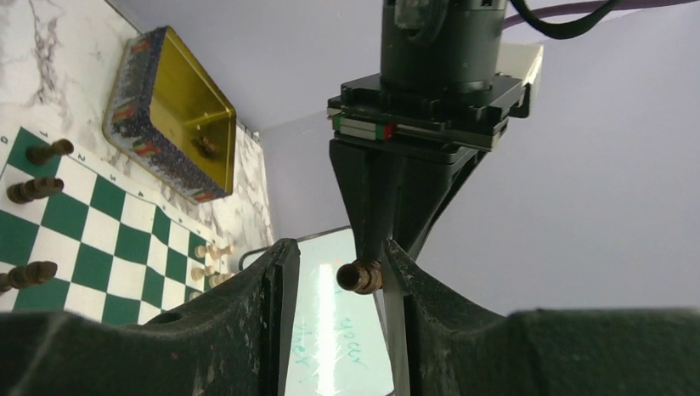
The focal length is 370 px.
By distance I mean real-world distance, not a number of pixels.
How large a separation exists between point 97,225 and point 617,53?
896 millimetres

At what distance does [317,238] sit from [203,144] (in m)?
0.23

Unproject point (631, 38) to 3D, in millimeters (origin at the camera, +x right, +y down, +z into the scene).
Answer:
(551, -312, 712)

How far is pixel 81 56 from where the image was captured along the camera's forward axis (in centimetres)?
38.2

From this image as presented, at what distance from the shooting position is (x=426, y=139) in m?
0.16

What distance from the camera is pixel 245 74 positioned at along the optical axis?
2.229 ft

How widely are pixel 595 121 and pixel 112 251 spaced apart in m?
0.79

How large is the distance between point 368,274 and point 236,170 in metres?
0.55

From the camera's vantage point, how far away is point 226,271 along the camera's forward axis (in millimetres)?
549

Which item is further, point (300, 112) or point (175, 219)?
point (300, 112)

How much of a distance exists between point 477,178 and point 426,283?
0.65 metres

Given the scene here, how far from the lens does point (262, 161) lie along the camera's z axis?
0.81 m

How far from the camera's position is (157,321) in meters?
0.07

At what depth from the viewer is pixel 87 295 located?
31.9 centimetres

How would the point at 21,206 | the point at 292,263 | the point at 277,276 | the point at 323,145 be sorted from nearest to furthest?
the point at 277,276, the point at 292,263, the point at 21,206, the point at 323,145

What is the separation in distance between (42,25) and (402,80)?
0.38 meters

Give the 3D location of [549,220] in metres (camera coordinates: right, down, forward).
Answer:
(0.352, 0.040, 0.647)

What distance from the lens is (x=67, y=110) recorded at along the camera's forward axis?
0.35 meters

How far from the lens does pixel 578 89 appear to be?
2.316 feet

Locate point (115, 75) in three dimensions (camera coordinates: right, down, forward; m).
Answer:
(-0.272, -0.142, 0.423)

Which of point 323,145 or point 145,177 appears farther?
point 323,145

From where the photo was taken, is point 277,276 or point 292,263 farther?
point 292,263

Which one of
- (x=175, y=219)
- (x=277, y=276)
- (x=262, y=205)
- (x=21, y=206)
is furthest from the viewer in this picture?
(x=262, y=205)
